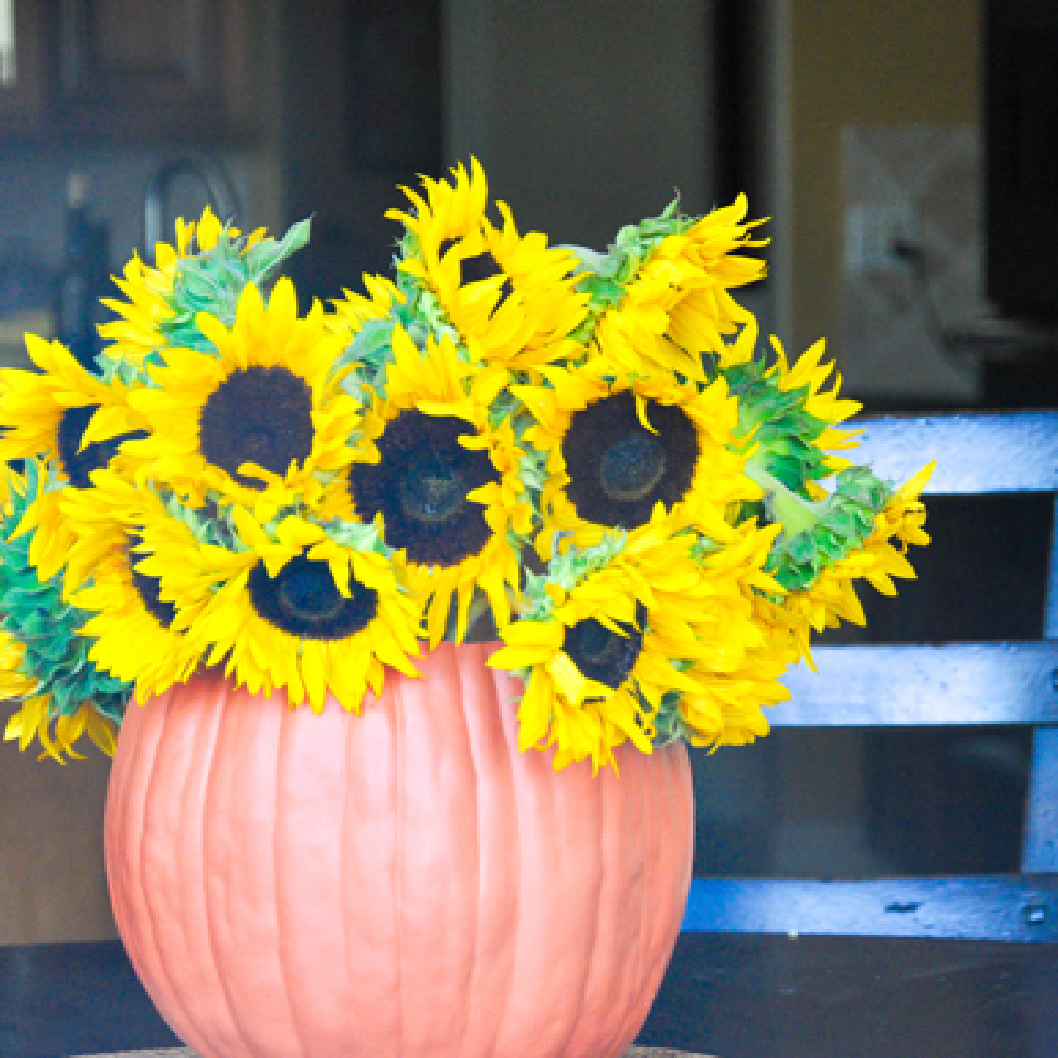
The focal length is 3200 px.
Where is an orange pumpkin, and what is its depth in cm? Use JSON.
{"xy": [393, 892], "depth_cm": 129.6}
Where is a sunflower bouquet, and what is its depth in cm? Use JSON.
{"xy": [426, 486], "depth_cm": 127.8}
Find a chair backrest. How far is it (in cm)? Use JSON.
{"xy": [982, 686], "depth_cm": 196.2}
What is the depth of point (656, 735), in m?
1.346
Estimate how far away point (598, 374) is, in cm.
128.6
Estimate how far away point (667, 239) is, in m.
1.294
